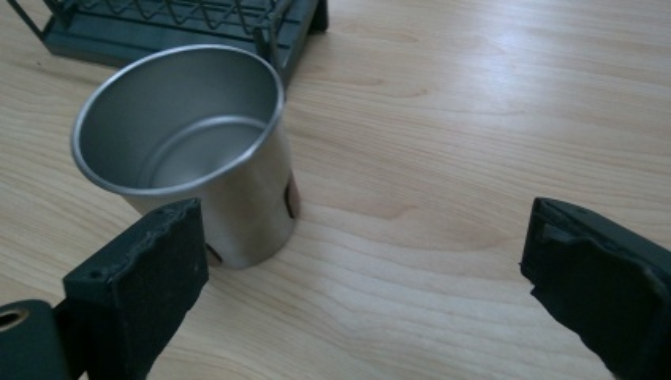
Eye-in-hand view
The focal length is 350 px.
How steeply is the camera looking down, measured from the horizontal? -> About 57°
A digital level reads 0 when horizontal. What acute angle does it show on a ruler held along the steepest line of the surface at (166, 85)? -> About 81°
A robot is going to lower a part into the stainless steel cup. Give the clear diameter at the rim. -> About 0.074 m
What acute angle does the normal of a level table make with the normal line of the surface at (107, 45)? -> About 22°
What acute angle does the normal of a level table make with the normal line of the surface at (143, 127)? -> About 86°
